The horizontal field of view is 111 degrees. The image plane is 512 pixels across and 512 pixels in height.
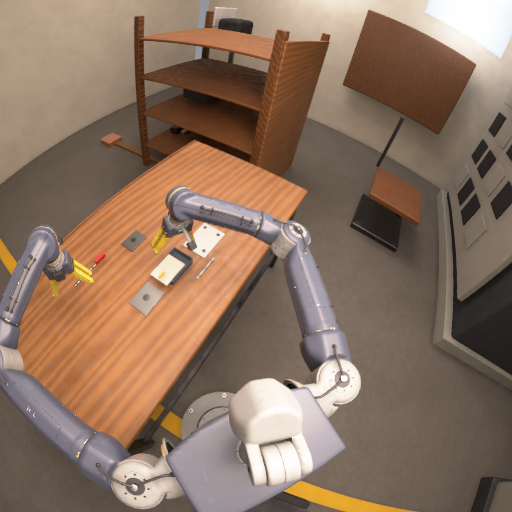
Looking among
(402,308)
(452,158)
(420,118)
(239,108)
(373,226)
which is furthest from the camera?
(452,158)

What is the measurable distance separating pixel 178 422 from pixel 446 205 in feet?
13.966

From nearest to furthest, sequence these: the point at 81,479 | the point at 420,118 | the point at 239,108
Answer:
1. the point at 81,479
2. the point at 239,108
3. the point at 420,118

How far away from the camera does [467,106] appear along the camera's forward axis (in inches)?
105.99

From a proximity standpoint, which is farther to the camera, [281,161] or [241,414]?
[281,161]

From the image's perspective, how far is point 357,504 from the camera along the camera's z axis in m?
1.196

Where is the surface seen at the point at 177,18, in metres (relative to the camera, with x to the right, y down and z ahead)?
(-1.422, -4.302, 3.290)

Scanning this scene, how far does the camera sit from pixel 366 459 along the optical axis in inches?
56.13

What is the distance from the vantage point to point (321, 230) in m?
2.654

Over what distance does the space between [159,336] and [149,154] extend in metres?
2.460

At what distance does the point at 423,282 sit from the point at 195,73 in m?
3.200

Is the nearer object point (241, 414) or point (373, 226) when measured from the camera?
point (241, 414)

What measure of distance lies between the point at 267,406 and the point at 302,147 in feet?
12.546

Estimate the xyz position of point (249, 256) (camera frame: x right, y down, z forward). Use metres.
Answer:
(-0.031, 0.002, 1.260)

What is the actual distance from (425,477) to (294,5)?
20.050ft

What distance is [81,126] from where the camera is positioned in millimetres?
3164

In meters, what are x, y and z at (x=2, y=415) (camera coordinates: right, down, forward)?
(-1.915, 1.205, 1.070)

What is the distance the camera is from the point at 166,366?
90.1 cm

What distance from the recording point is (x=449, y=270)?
243.7 cm

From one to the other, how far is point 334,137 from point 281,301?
324.2 cm

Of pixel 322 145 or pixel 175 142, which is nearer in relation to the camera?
pixel 175 142

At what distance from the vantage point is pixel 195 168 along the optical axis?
1585mm

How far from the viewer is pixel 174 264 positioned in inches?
44.03
